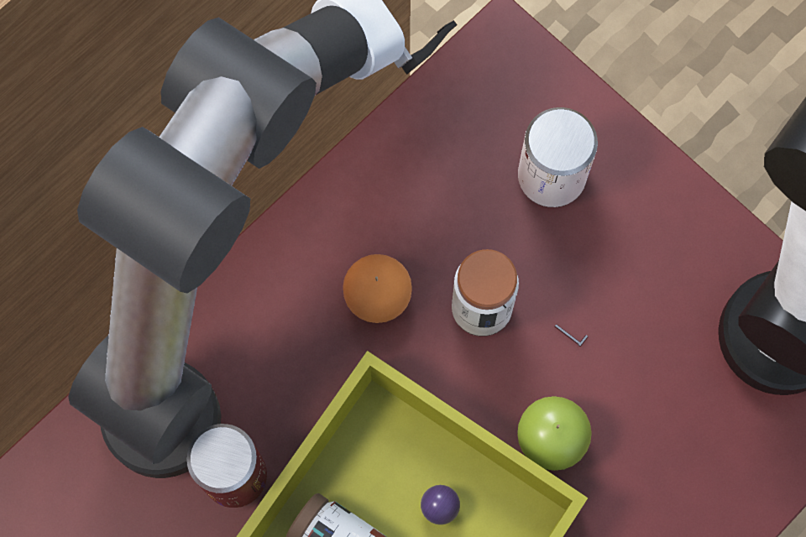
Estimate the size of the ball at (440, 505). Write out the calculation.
Actual size ≈ 3.9 cm
Edge pixels: (440, 485), (440, 524)
Size in pixels = 524 - 485 = 39 px
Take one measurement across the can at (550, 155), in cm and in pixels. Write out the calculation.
Actual size ≈ 7.1 cm
Edge pixels: (523, 146), (590, 168)
Size in pixels = √((590 - 523)² + (168 - 146)²) = 71 px
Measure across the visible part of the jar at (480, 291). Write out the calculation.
Actual size ≈ 6.1 cm
Edge pixels: (453, 286), (514, 298)
Size in pixels = √((514 - 453)² + (298 - 286)²) = 62 px
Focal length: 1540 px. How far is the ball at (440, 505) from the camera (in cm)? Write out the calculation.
Distance = focal length · actual size / size in pixels = 1540 · 3.9 / 39 = 154.0 cm
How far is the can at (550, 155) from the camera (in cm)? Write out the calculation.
Distance = focal length · actual size / size in pixels = 1540 · 7.1 / 71 = 154.0 cm
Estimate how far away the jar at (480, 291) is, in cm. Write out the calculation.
Distance = focal length · actual size / size in pixels = 1540 · 6.1 / 62 = 151.5 cm
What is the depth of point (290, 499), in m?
1.562
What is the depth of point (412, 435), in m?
1.579
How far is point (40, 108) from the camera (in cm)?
144.3
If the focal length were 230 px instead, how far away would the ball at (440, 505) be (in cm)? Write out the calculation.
Distance = focal length · actual size / size in pixels = 230 · 3.9 / 39 = 23.0 cm
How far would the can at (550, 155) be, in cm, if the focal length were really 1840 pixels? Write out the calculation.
Distance = focal length · actual size / size in pixels = 1840 · 7.1 / 71 = 184.0 cm
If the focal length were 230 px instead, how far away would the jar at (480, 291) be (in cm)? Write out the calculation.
Distance = focal length · actual size / size in pixels = 230 · 6.1 / 62 = 22.6 cm
